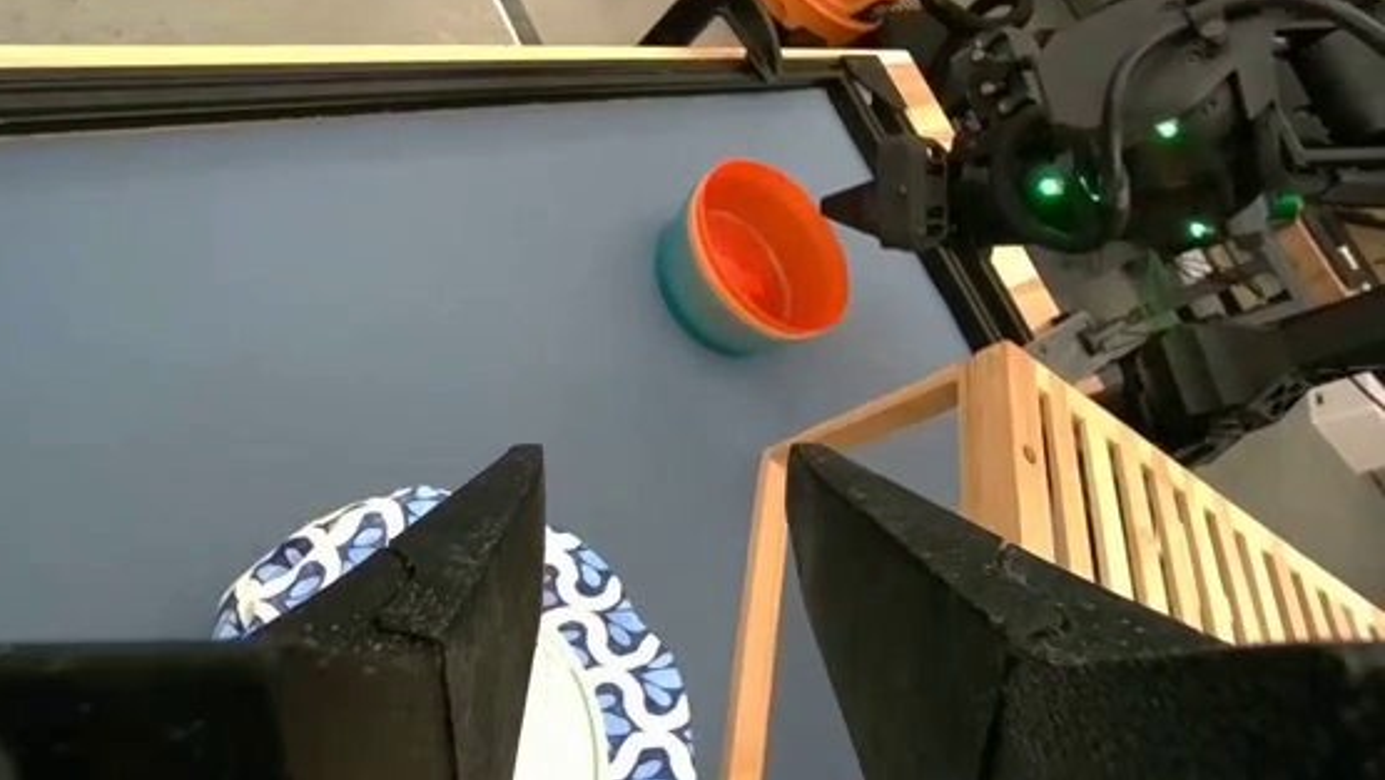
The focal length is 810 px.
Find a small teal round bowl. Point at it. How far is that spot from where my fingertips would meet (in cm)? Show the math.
Where the fingertips would meet: at (670, 484), depth ≈ 11.0 cm
Small teal round bowl: at (701, 312), depth ≈ 49.3 cm
Ahead = object depth − fingertip depth = 49.3 − 11.0 = 38.3 cm
Right of the fingertips ≈ 5.4 cm
Down from the fingertips ≈ -3.8 cm
Total distance = √(ahead² + right² + down²) = √(38.3² + 5.4² + (-3.8)²) = 38.9 cm
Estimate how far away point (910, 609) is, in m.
0.07
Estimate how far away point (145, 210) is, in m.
0.36
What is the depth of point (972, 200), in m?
0.42
